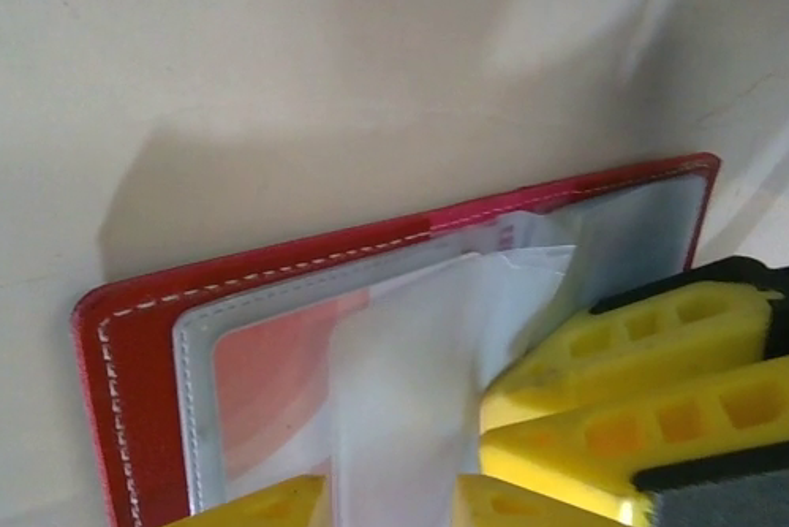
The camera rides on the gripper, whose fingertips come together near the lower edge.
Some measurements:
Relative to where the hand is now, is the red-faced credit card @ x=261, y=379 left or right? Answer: Left
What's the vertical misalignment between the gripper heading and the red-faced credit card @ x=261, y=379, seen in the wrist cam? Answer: Up: 15 mm
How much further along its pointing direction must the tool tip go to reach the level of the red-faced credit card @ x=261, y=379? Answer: 12 mm
